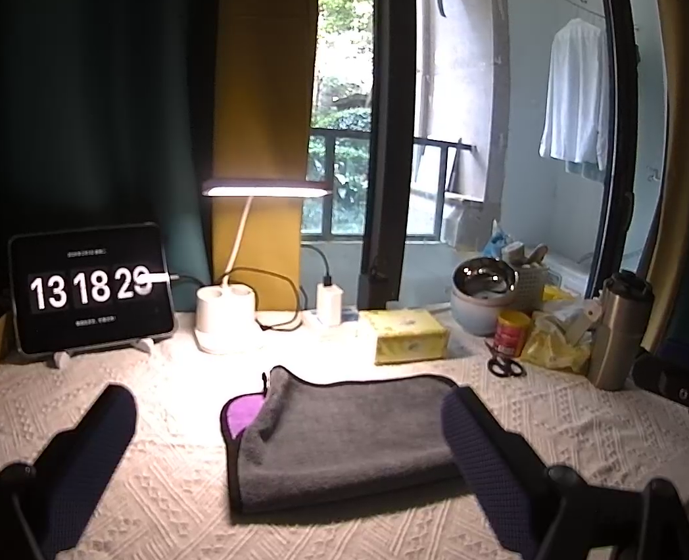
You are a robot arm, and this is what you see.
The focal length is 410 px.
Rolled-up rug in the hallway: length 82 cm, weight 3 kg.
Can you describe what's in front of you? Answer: I see a table by a window, with a folded dark cloth lying between my two gripper fingers. Behind it are a screen showing the time, a lit lamp, a yellow box, scissors, a metallic bowl and a tall flask. A light-coloured shirt hangs beyond the glass.
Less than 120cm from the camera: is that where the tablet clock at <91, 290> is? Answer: yep
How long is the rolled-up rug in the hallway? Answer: The rolled-up rug is 82 cm long.
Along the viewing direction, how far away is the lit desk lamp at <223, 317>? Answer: about 60.2cm
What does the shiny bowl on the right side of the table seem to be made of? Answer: Polished metal, at least inside
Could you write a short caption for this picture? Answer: A folded cloth waits on a lamplit table beside a window.
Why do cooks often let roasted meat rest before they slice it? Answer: Resting helps the meat hold on to its juices when it is cut.
